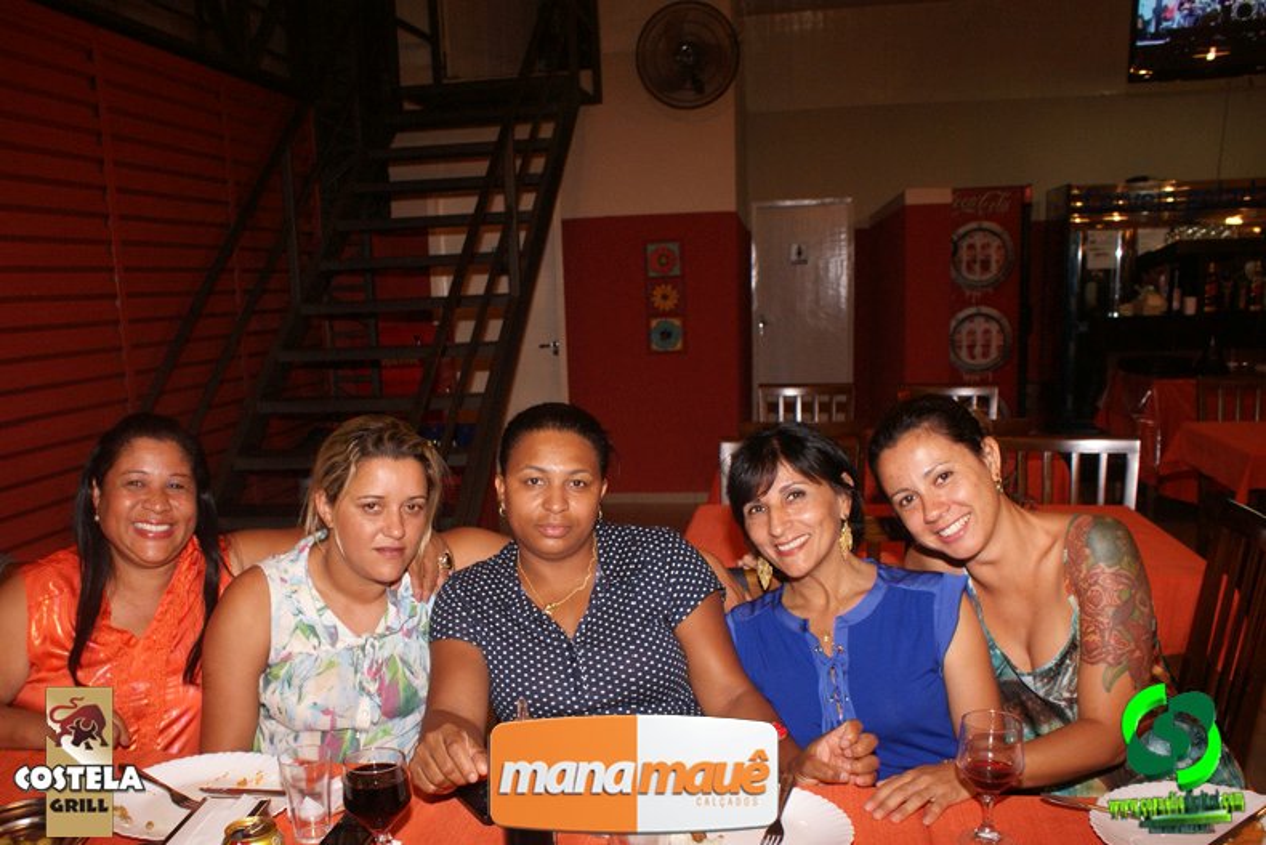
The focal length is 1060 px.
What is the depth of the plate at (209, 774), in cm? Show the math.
Edge pixels: (113, 807), (285, 799)
Actual span: about 22.3 cm
Apparent span = sqrt((285 - 113)^2 + (807 - 799)^2) = 172 px
Depth = focal length * actual span / apparent span = 1060 * 22.3 / 172 = 137.4 cm
